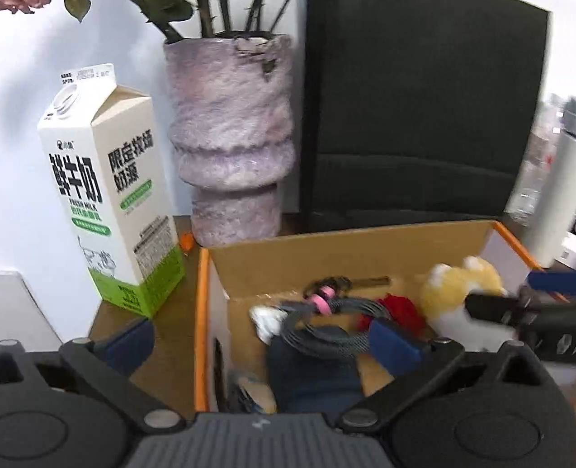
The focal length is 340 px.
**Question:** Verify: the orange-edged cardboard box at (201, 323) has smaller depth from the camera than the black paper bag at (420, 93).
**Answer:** yep

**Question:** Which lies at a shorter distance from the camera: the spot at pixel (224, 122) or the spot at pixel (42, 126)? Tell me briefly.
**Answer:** Looks like the spot at pixel (42, 126).

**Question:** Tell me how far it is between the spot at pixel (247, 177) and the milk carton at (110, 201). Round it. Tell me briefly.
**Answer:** approx 13 cm

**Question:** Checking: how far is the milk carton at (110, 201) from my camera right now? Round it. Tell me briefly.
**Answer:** 23 cm from the camera.

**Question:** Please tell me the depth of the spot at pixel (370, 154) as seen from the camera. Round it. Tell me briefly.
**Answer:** 33 cm, roughly.

